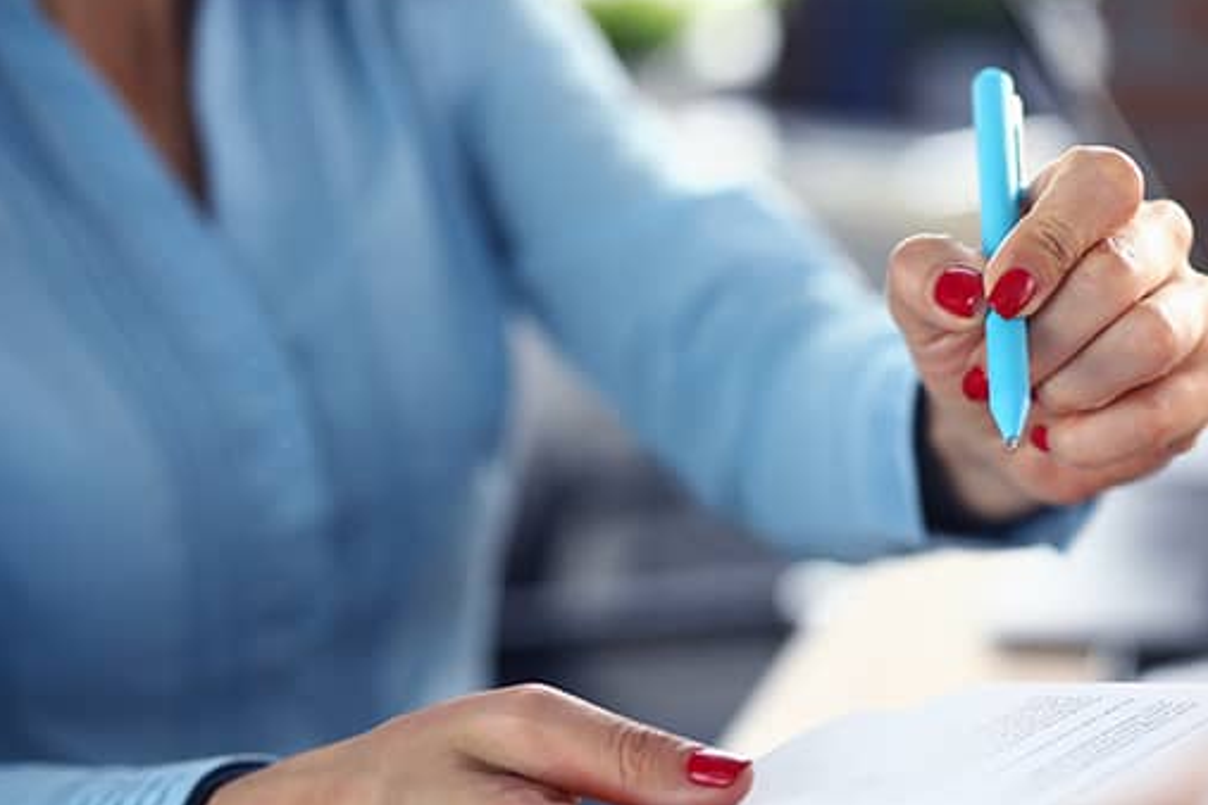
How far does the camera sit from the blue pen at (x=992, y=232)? About 85.8cm from the camera.
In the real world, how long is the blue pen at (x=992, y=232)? It's 11.4cm long.
